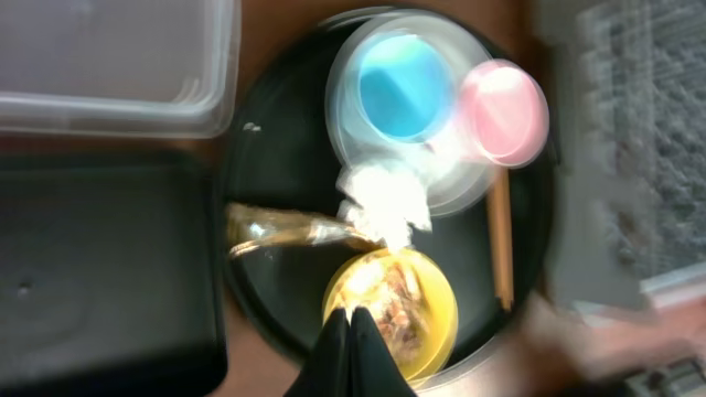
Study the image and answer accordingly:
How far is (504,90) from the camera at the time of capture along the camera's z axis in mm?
285

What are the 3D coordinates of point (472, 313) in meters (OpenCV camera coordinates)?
(0.127, 0.122, 0.382)

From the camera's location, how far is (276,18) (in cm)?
31.2

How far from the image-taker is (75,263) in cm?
26.3

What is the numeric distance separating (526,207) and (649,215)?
108 millimetres

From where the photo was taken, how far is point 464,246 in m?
0.377

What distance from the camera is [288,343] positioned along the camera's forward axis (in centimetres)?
31.4

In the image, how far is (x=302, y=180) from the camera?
1.051 feet

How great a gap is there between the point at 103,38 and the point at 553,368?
560 mm

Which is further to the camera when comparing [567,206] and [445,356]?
[567,206]

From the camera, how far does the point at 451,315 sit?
0.310 m

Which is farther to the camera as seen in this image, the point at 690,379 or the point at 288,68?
the point at 690,379

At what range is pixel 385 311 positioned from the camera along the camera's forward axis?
0.322 meters

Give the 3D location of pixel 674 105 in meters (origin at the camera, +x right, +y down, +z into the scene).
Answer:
(0.314, -0.092, 0.348)

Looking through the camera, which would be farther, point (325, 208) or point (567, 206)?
point (567, 206)

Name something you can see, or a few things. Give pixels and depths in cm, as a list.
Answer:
- bowl (437, 314): 31.5 cm

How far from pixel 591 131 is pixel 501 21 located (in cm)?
15.3

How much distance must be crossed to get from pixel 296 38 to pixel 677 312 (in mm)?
620
